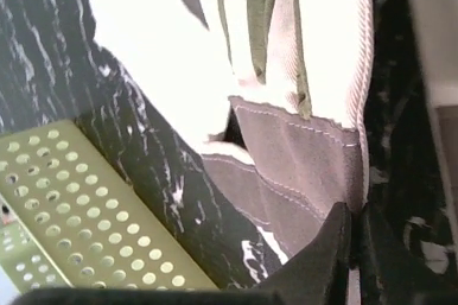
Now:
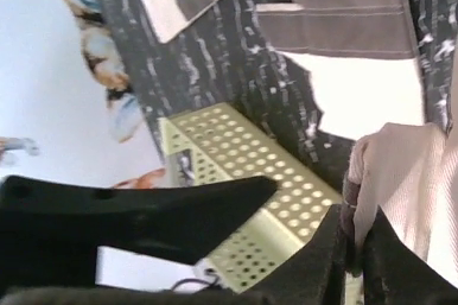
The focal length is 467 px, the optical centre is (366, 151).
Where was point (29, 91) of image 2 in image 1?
out of view
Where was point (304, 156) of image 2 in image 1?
[169, 220]
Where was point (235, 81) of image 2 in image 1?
[82, 99]
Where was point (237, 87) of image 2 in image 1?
[85, 107]
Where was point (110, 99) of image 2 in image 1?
out of view
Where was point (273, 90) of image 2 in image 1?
[130, 130]
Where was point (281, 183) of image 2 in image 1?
[129, 263]
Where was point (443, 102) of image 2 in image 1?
hidden
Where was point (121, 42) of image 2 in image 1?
out of view
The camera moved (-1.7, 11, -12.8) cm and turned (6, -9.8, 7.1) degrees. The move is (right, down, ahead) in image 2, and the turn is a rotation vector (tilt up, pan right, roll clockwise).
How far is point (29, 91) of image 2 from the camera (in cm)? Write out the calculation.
In image 1: out of view, so can't triangulate
Depth ≈ 74.0 cm
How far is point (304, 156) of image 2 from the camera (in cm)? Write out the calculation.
In image 1: (169, 220)
Lens distortion: small
Without the rotation = (169, 220) rotated by (-6, 9.8, -7.1) degrees = (267, 284)
Parallax in y = 284 - 156 = 128 px
Pixels from centre = 284 - 151 = 133 px
Depth = (focal length * move down - pixels from centre * move ahead) / parallax = (467 * 11 - 133 * (-12.8)) / 128 = (5137 - (-1702.4)) / 128 = 6839.4 / 128 = 53.4 cm
